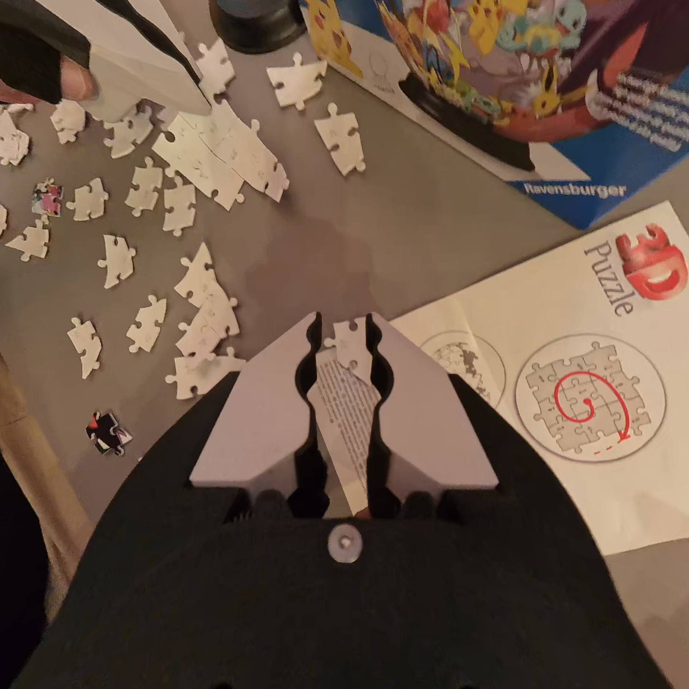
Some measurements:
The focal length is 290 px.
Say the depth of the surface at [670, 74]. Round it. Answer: Roughly 3 in.
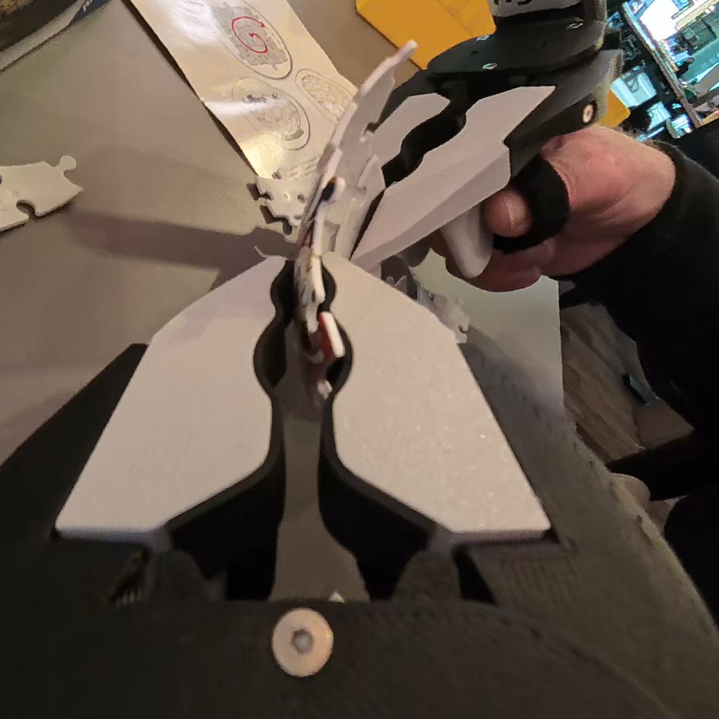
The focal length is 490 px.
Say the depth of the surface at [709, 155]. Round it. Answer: Roughly 89 in.
